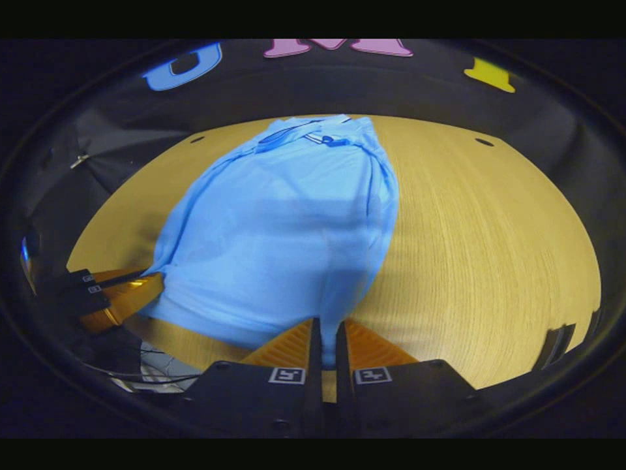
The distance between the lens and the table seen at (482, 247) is 17 centimetres.
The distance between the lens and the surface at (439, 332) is 13 centimetres.
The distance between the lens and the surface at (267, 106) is 60 centimetres.
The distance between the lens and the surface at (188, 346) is 14 centimetres.
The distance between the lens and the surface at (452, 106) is 42 centimetres.
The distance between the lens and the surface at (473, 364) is 10 centimetres.
